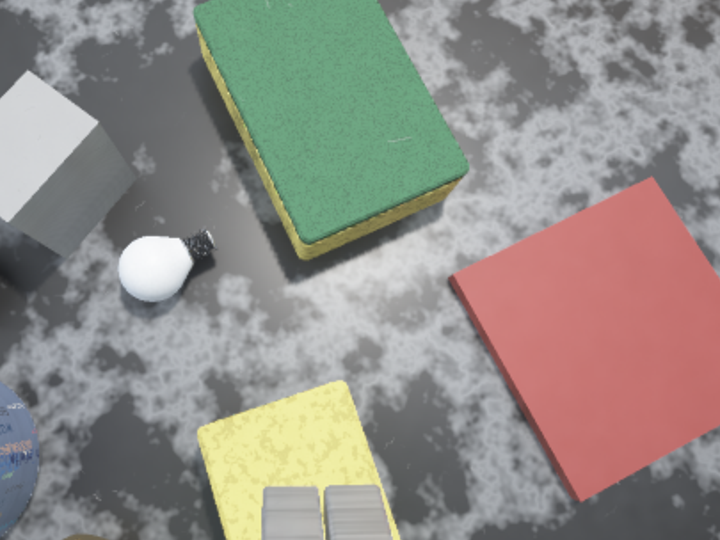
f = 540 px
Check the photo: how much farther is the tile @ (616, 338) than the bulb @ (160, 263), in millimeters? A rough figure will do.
~40 mm
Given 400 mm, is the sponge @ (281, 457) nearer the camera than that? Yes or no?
yes
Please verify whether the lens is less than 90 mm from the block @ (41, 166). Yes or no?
no
